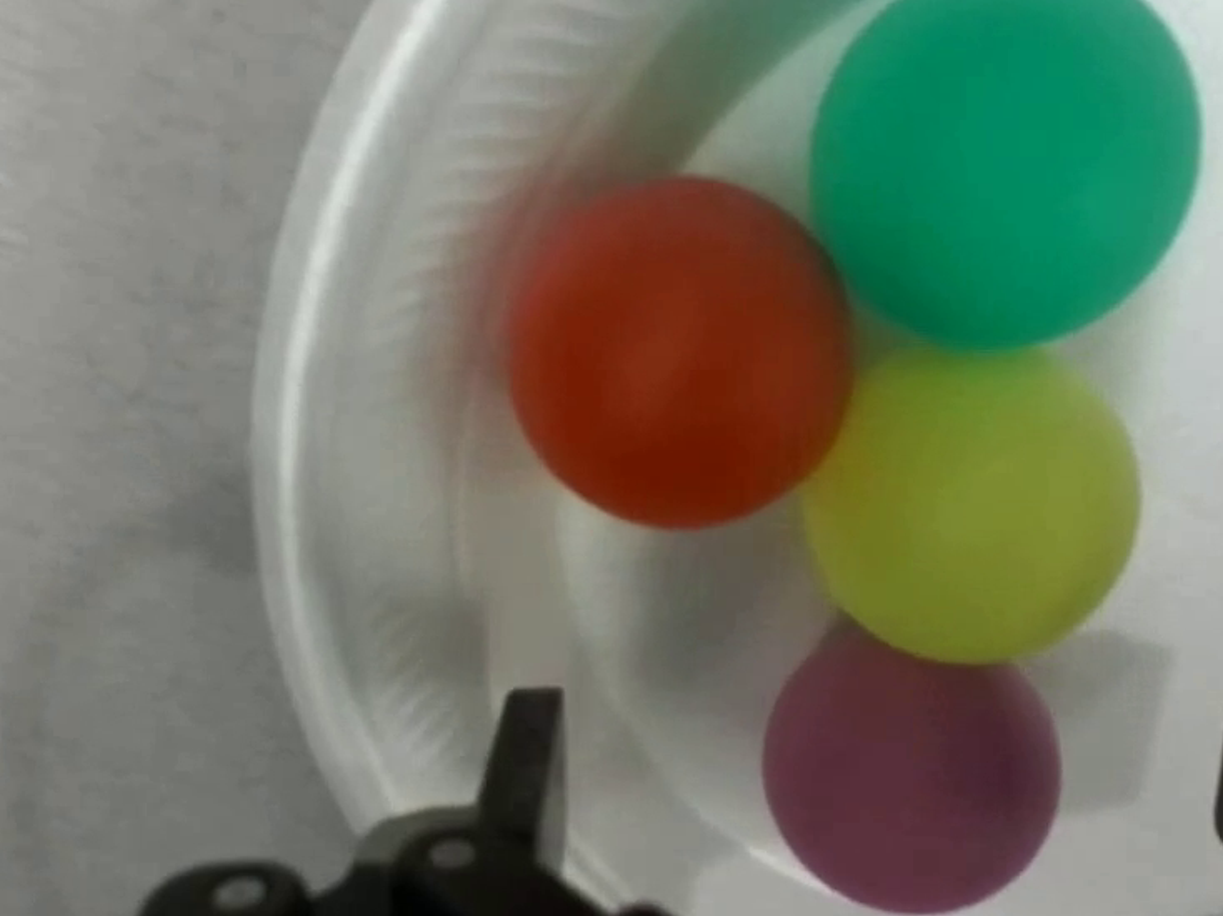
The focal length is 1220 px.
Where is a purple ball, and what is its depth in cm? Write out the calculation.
Location: (913, 788)
Edge pixels: (763, 740), (1054, 817)
Apparent span = sqrt((1054 - 763)^2 + (817 - 740)^2) = 301 px
Physical span ≈ 3.9 cm
Distance from the camera = focal length * physical span / apparent span = 1220 * 3.9 / 301 = 15.8 cm
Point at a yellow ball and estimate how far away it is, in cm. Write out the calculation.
Location: (975, 520)
Edge pixels: (898, 649), (1051, 357)
Apparent span = sqrt((1051 - 898)^2 + (649 - 357)^2) = 330 px
Physical span ≈ 3.7 cm
Distance from the camera = focal length * physical span / apparent span = 1220 * 3.7 / 330 = 13.7 cm
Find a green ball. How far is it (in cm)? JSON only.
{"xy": [1005, 154], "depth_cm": 11.6}
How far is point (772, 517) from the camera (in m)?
0.167
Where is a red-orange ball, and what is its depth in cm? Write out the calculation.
Location: (680, 355)
Edge pixels: (607, 191), (746, 514)
Apparent span = sqrt((746 - 607)^2 + (514 - 191)^2) = 352 px
Physical span ≈ 3.7 cm
Distance from the camera = focal length * physical span / apparent span = 1220 * 3.7 / 352 = 12.8 cm
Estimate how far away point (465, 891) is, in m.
0.110
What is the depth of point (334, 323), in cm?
13.3
